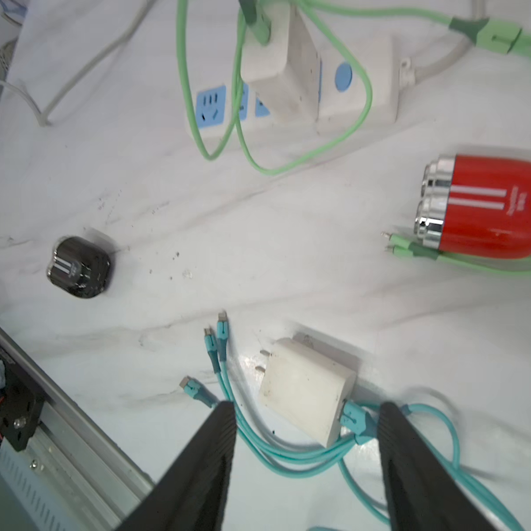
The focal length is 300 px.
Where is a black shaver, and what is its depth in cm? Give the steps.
Location: (80, 273)
Endpoints: (52, 253), (109, 283)
Span in pixels = sqrt((109 - 52)^2 + (283 - 253)^2) = 64 px
True span ≈ 7.4 cm
Depth = focal length * true span / span in pixels = 300 * 7.4 / 64 = 34.7 cm
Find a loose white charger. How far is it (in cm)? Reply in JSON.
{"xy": [305, 390], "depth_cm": 20.6}
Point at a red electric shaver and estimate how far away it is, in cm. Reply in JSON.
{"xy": [490, 207], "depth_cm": 17.1}
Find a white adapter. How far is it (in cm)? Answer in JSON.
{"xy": [282, 60], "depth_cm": 17.2}
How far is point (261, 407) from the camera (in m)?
0.248
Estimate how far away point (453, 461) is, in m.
0.187
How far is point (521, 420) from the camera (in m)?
0.178
